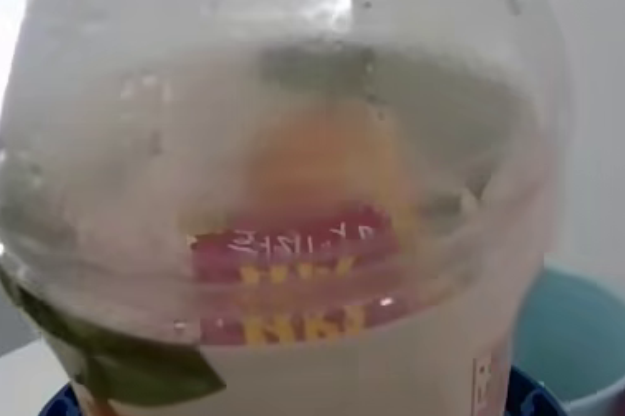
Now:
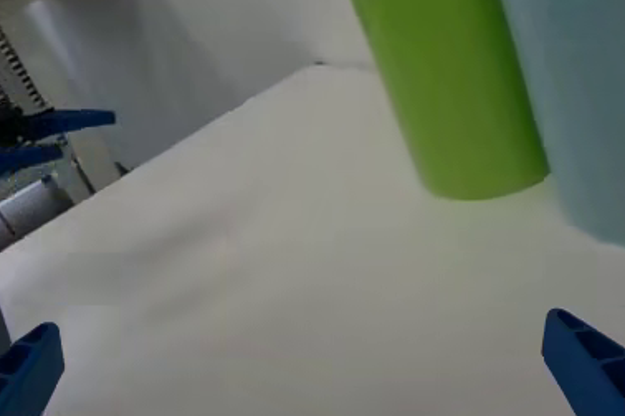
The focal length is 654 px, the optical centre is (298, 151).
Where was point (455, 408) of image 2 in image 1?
out of view
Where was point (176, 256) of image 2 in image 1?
out of view
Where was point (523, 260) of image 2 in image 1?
out of view
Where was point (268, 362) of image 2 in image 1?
out of view
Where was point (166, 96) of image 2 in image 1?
out of view
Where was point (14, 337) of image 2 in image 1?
out of view
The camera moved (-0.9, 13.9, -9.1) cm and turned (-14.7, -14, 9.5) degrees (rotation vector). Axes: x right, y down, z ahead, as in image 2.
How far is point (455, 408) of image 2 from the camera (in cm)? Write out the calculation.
In image 1: out of view, so can't triangulate
Estimated depth ≈ 40.5 cm
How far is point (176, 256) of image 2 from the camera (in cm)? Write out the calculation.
In image 1: out of view, so can't triangulate
Estimated depth ≈ 70.8 cm
